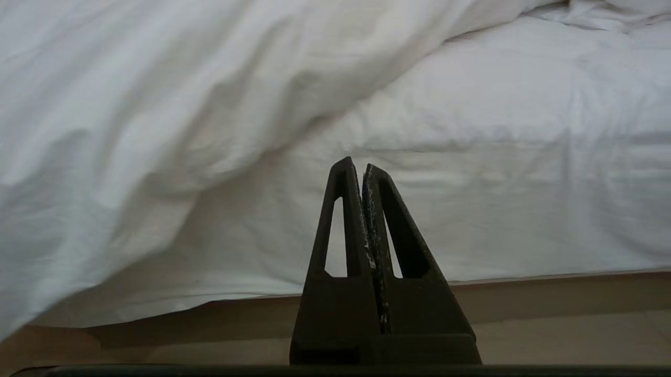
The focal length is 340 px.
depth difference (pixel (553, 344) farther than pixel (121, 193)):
484 mm
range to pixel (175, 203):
295 mm
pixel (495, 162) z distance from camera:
379 mm
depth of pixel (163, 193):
275 mm
